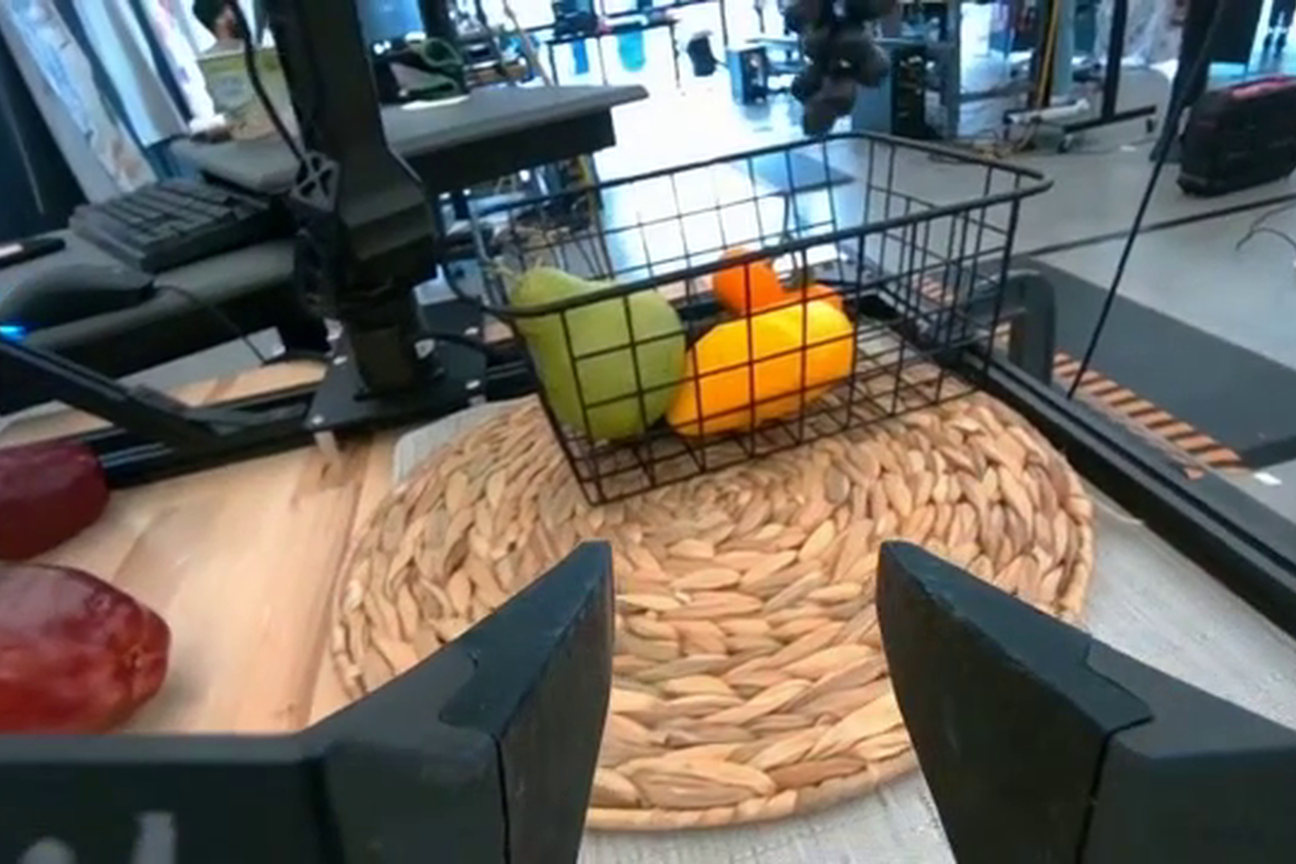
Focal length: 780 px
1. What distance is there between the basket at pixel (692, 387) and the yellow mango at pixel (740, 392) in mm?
25
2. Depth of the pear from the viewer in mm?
363
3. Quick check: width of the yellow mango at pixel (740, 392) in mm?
55
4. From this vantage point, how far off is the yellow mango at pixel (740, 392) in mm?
401
